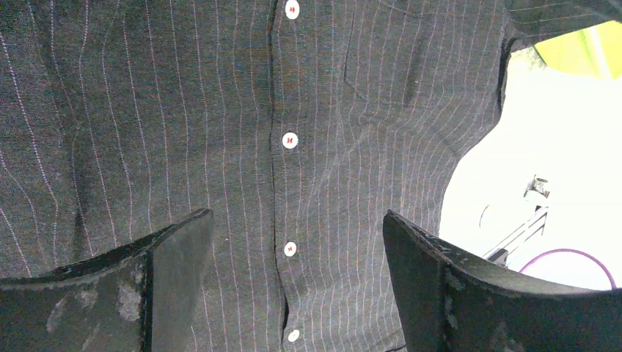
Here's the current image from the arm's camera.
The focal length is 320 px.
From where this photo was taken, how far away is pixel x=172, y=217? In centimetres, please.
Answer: 19.2 cm.
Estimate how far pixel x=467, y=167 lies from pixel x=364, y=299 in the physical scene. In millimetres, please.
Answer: 215 mm.
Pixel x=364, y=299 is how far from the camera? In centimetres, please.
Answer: 33.8 cm.
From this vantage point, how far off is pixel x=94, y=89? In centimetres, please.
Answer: 14.8 cm.
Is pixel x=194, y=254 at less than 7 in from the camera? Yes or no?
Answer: Yes.
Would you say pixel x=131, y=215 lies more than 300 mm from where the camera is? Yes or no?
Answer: No.
